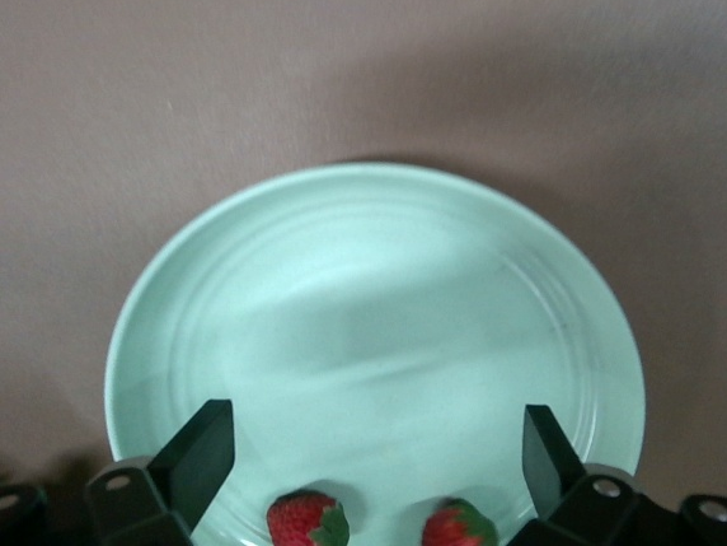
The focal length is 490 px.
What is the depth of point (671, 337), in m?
0.199
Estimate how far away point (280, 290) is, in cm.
18.9
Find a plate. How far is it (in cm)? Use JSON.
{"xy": [379, 313], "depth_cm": 19.2}
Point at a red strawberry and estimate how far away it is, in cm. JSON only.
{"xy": [306, 517], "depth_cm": 20.0}
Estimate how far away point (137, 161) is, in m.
0.182
